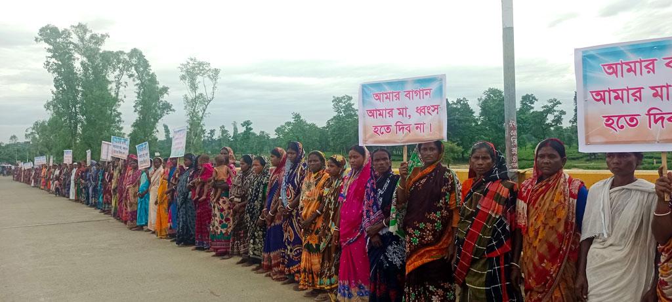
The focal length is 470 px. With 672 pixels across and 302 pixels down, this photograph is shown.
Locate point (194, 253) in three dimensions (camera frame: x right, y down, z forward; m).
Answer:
(-2.41, 1.74, 8.02)

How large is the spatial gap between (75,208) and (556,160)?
17939 mm

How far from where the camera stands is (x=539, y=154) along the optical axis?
3.22 m

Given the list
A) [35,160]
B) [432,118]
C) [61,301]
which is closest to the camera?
[432,118]

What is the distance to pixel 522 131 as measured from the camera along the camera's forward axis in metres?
26.5

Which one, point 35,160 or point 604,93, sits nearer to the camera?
point 604,93

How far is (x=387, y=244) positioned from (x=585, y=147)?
1.84m

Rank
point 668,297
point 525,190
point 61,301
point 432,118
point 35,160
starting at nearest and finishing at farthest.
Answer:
point 668,297, point 525,190, point 432,118, point 61,301, point 35,160

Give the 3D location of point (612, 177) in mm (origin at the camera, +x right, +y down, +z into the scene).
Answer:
(1794, 170, 3055)

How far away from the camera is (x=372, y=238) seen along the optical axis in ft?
13.9

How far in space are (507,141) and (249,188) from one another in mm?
3660

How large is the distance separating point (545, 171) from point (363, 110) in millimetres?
2008

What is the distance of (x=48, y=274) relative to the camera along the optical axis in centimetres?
669

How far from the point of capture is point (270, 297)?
17.6 feet

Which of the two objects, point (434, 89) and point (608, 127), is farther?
point (434, 89)

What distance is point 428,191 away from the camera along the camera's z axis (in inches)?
145

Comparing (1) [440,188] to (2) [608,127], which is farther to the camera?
(1) [440,188]

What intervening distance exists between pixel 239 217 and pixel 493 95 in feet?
80.8

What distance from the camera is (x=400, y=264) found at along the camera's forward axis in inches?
161

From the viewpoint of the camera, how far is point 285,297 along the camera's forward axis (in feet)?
17.5

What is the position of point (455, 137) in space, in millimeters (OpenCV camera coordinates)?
(6873, -795, 27172)

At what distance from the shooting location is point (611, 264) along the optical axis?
285 cm

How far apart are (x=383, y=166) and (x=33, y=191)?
104 ft
